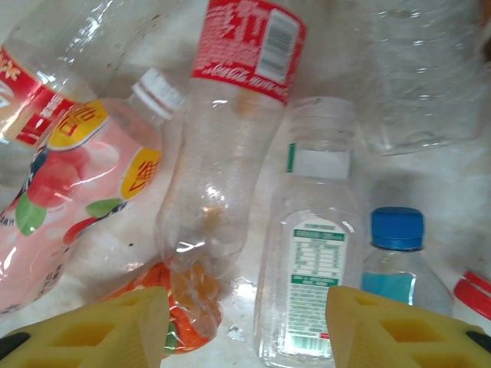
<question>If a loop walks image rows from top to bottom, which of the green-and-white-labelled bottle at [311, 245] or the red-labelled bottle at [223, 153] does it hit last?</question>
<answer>the green-and-white-labelled bottle</answer>
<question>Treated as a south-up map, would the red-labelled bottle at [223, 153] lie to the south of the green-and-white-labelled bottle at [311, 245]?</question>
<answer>yes</answer>
